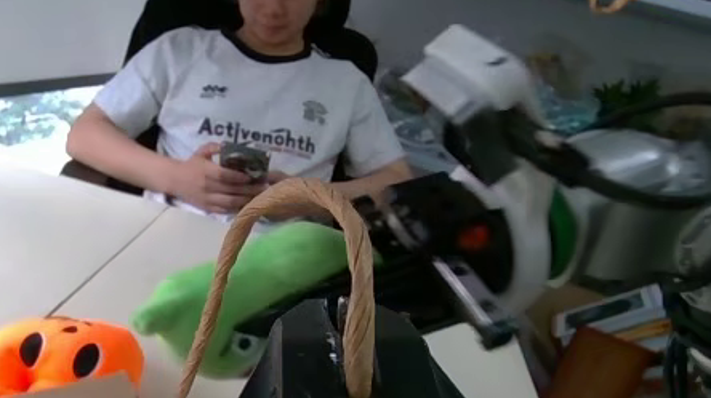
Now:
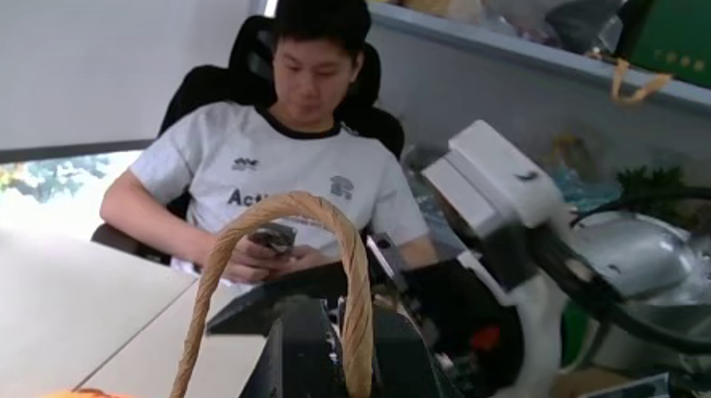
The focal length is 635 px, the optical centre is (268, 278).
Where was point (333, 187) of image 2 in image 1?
[306, 112]
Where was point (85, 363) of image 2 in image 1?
[54, 293]
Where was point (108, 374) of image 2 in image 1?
[78, 302]
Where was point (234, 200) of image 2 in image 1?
[204, 130]
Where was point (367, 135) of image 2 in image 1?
[339, 56]
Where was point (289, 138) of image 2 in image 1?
[257, 62]
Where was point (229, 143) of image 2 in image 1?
[196, 69]
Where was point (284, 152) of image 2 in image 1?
[253, 77]
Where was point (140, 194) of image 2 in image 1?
[106, 127]
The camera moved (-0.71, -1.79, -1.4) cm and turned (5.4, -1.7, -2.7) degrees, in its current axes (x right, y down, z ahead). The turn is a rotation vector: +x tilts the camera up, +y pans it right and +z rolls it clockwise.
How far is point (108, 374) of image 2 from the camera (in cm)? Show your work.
Same point in image 1: (78, 302)
Lens distortion: small
With the camera's turn undone = (78, 302) rotated by (-5.4, 1.7, 2.7) degrees = (95, 353)
Shift in y = 353 - 374 = -21 px
Pixels from centre = 353 - 278 = 75 px
Depth = (focal length · move down - pixels from centre · move ahead) / shift = (635 · (-1.79) - 75 · (-1.4)) / (-21) = (-1136.65 - (-105)) / (-21) = -1031.65 / (-21) = 49.1 cm
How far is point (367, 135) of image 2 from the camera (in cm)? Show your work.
Same point in image 1: (339, 56)
Lens distortion: small
With the camera's turn undone = (339, 56) rotated by (-5.4, 1.7, 2.7) degrees = (365, 124)
Shift in y = 124 - 135 = -11 px
Pixels from centre = 124 - 278 = -154 px
Depth = (focal length · move down - pixels from centre · move ahead) / shift = (635 · (-1.79) - (-154) · (-1.4)) / (-11) = (-1136.65 - 215.6) / (-11) = -1352.25 / (-11) = 122.9 cm
